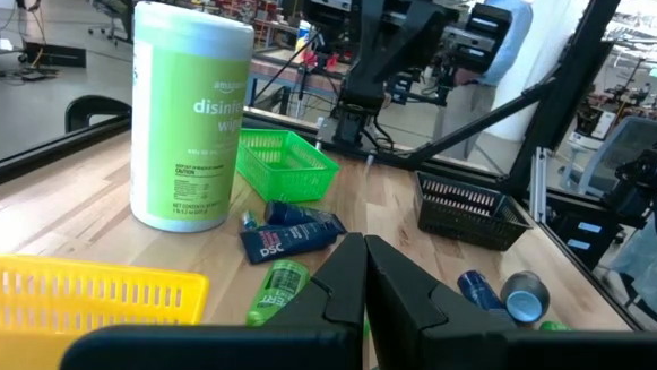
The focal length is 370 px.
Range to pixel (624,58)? Roughly 382 cm
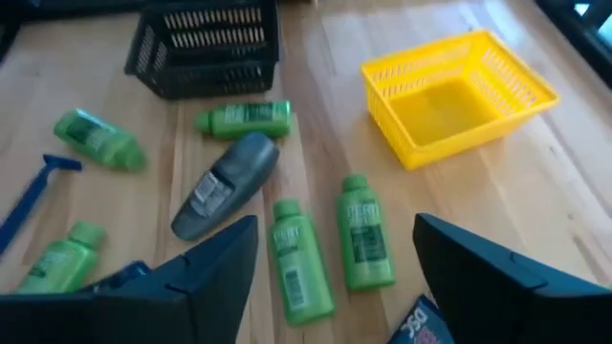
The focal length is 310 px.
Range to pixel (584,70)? Roughly 37 cm
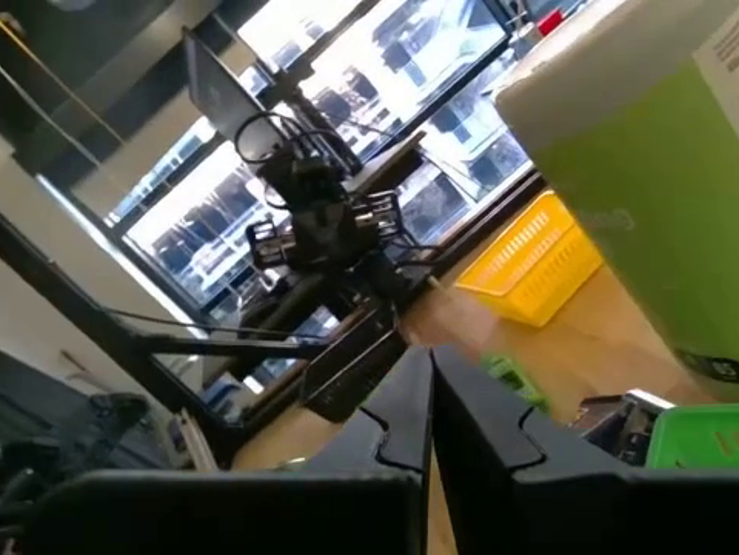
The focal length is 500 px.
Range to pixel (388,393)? Roughly 8 cm
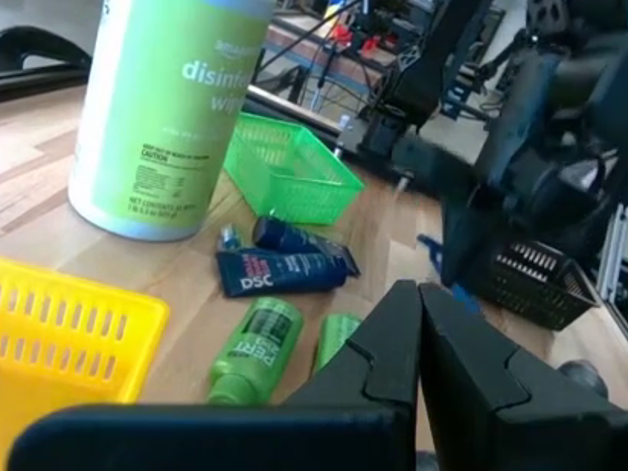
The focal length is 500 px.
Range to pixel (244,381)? Roughly 29 cm
